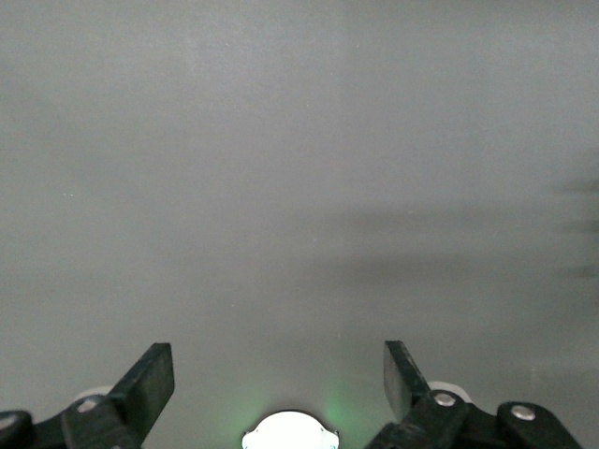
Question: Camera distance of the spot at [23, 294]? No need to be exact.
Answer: The camera's distance to the spot at [23, 294] comes out to 628 mm.

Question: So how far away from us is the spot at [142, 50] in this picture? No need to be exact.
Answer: In this image, the depth of the spot at [142, 50] is roughly 511 mm.

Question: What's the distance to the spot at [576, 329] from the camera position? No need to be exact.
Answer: The z-distance from the camera to the spot at [576, 329] is 640 mm.

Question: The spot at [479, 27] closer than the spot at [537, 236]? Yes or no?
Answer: yes

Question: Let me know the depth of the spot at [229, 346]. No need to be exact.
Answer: The spot at [229, 346] lies at roughly 657 mm from the camera.

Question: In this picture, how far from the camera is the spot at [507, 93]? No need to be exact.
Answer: The image puts the spot at [507, 93] at a depth of 524 mm.

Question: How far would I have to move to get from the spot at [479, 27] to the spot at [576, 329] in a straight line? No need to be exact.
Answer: The segment joining the spot at [479, 27] and the spot at [576, 329] has a length of 538 mm.

